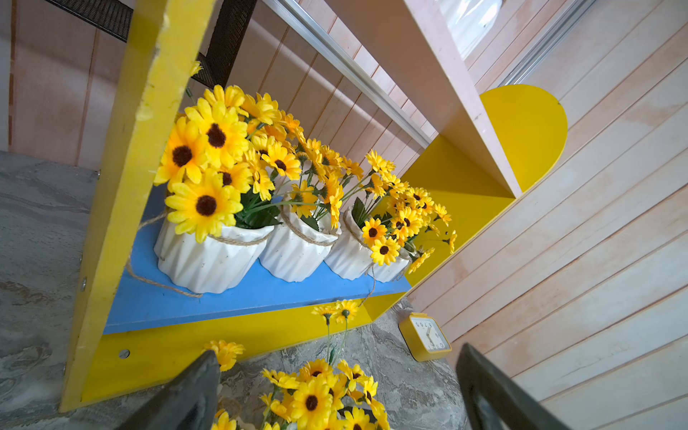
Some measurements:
Operator: Imagine someone sliding the blue board at (x=147, y=306) over to the twine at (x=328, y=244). Right or left, in the image?
Robot: Right.
Operator: Measured from the camera, is the blue board at (x=147, y=306) closer or farther than the twine?
Robot: Closer.
